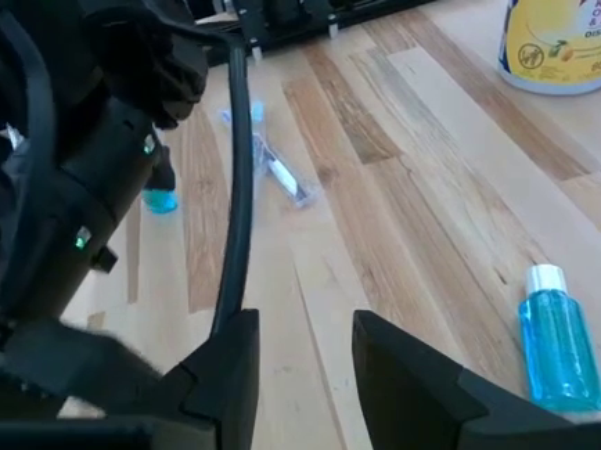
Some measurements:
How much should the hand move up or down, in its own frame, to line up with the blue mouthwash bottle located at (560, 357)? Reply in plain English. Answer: The up/down move of the end effector in its own frame that lines it up with the blue mouthwash bottle located at (560, 357) is 8.8 centimetres down.
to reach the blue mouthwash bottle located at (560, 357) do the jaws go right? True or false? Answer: true
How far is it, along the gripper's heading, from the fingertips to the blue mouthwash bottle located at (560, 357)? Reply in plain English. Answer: The axial distance from the jaws to the blue mouthwash bottle located at (560, 357) is 11.9 centimetres.
